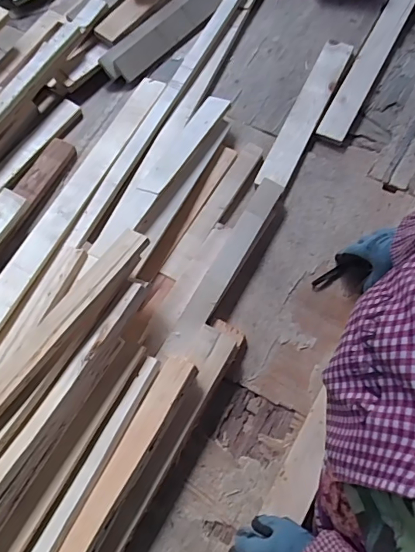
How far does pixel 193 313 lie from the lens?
700 millimetres

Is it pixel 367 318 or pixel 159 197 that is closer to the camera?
pixel 367 318

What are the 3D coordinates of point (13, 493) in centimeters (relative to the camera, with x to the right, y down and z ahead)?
(-24.4, 27.4, 57.0)

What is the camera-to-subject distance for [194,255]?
30.45 inches

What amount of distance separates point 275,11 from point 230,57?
16.9 centimetres

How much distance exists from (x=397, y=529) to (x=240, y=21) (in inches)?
39.14

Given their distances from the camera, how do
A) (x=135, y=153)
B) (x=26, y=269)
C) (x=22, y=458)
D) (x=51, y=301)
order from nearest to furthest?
(x=22, y=458), (x=51, y=301), (x=26, y=269), (x=135, y=153)

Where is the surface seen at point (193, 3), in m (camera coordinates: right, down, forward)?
(-0.029, -0.585, 0.995)

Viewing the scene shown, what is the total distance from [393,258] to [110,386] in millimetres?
431

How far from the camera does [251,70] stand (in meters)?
0.949

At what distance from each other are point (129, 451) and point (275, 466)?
8.20 inches

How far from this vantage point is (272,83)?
3.068 ft

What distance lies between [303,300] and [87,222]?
1.290 feet

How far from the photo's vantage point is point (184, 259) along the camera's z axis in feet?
2.512

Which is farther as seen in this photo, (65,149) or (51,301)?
(65,149)

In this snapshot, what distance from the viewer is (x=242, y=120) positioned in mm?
889

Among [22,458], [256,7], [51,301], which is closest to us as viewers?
[22,458]

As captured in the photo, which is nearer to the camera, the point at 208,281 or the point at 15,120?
the point at 208,281

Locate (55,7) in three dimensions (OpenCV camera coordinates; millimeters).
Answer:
(-338, -596, 1031)

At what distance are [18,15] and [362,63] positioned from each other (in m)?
0.752

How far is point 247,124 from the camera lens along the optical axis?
0.886m

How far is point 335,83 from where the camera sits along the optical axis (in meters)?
0.897

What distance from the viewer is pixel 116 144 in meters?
0.857
